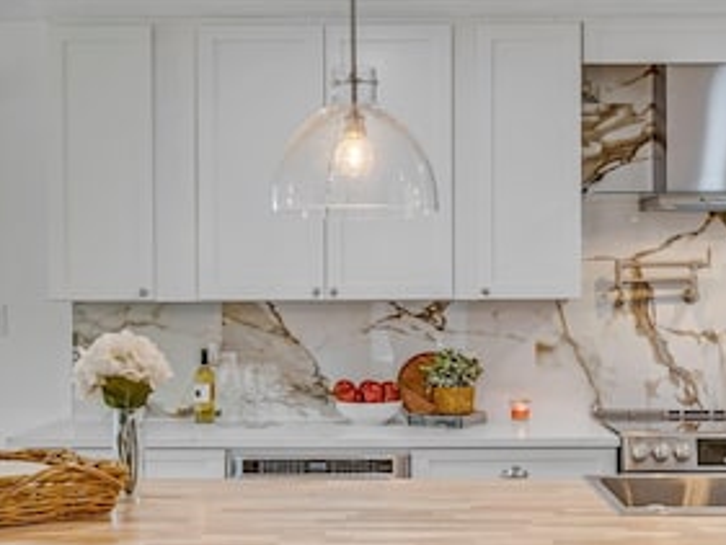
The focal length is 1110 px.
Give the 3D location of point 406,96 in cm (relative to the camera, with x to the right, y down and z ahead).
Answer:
(16, -64, 410)

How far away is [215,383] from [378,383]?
66 cm

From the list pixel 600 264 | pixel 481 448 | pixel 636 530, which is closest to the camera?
pixel 636 530

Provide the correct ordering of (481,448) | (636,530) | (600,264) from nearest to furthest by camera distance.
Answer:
(636,530) < (481,448) < (600,264)

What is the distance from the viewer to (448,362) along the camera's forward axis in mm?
4109

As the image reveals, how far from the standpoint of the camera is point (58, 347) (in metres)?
4.47

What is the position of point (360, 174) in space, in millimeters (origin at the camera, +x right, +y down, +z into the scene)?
(-4, -212, 2423)

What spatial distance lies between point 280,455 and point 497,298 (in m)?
1.00

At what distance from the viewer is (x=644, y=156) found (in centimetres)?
440

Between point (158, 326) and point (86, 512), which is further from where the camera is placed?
point (158, 326)

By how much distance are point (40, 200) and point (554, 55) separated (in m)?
2.10

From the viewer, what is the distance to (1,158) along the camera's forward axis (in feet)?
14.8

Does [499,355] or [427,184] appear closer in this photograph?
[427,184]

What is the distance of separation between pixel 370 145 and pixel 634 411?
223 cm

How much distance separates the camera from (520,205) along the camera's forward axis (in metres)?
4.09

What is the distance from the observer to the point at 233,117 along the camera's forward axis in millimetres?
4140

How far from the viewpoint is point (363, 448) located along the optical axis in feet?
12.3

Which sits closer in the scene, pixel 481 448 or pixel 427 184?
pixel 427 184

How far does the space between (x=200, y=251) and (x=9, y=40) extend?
123cm

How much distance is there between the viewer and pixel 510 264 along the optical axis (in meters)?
4.10

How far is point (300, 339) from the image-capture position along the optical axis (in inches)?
175

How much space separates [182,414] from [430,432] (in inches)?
42.6

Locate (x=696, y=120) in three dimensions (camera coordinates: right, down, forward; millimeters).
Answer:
(1233, -562, 4077)
